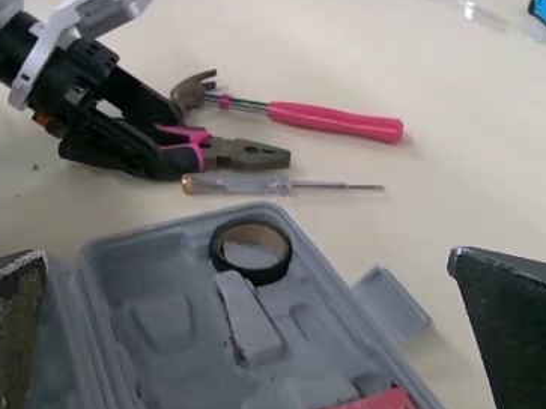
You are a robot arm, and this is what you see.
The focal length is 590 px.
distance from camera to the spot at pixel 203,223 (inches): 13.0
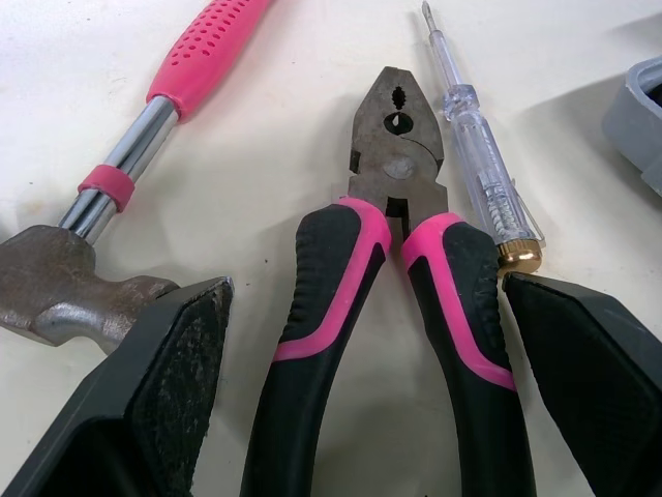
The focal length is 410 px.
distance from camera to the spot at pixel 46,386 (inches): 3.7
